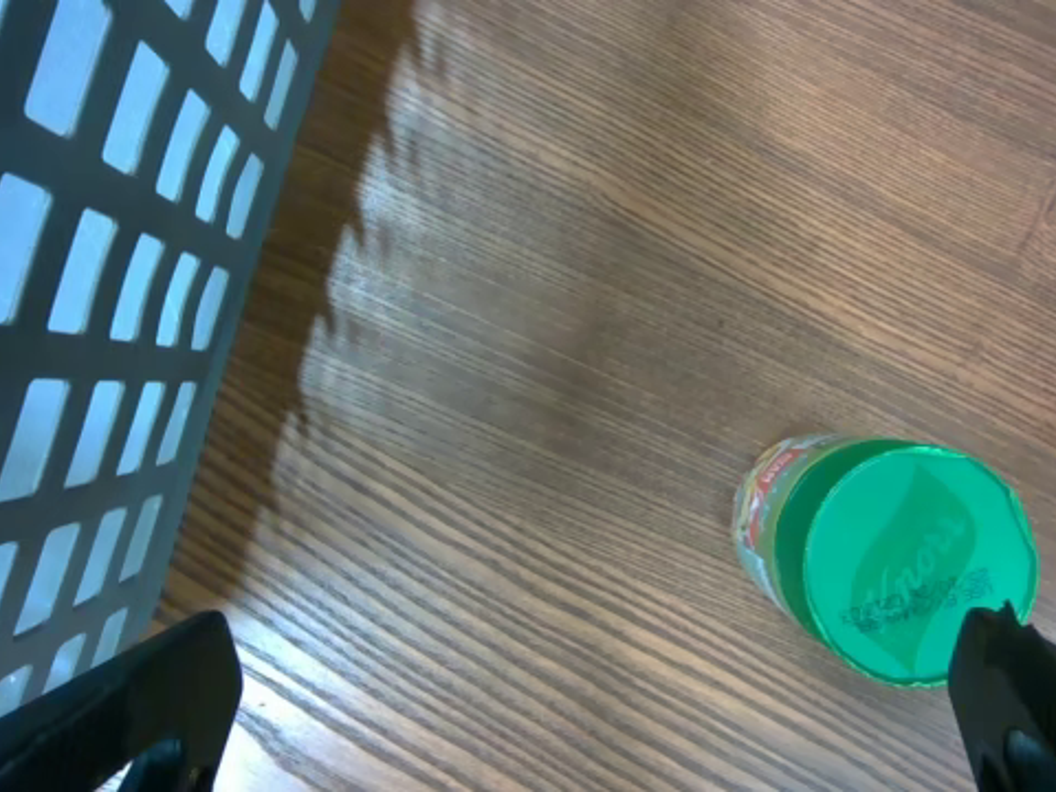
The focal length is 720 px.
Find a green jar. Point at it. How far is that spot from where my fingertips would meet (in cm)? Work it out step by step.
Where the fingertips would meet: at (590, 651), depth ≈ 9.5 cm
Green jar: at (883, 535), depth ≈ 19.1 cm
Ahead = object depth - fingertip depth = 19.1 - 9.5 = 9.6 cm
Right of the fingertips ≈ 7.8 cm
Down from the fingertips ≈ 0.3 cm
Distance = √(ahead² + right² + down²) = √(9.6² + 7.8² + 0.3²) = 12.4 cm
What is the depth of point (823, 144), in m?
0.280
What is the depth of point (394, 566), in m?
0.270
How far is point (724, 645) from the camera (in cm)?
27.4
